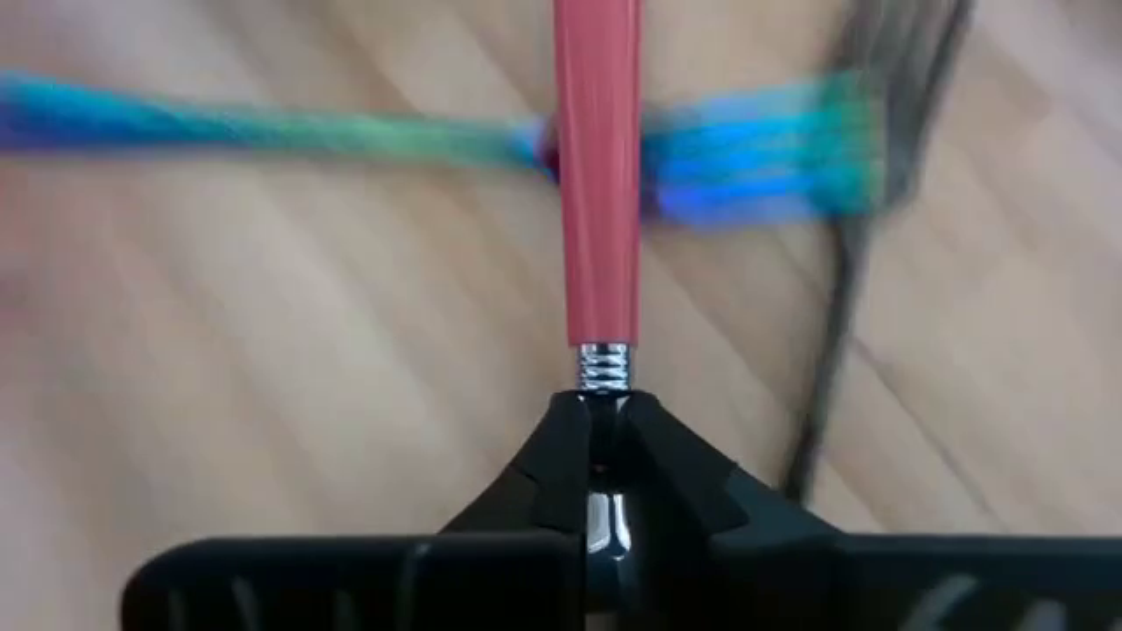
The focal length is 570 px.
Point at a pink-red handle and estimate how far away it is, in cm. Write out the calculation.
Location: (609, 155)
Edges: (560, 172), (639, 172)
Apparent size = 639 - 560 = 79 px
Actual size: about 1.4 cm
Distance from the camera = focal length * actual size / apparent size = 570 * 1.4 / 79 = 10.1 cm
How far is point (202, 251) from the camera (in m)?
0.14
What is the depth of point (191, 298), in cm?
13.7
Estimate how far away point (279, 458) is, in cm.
13.0
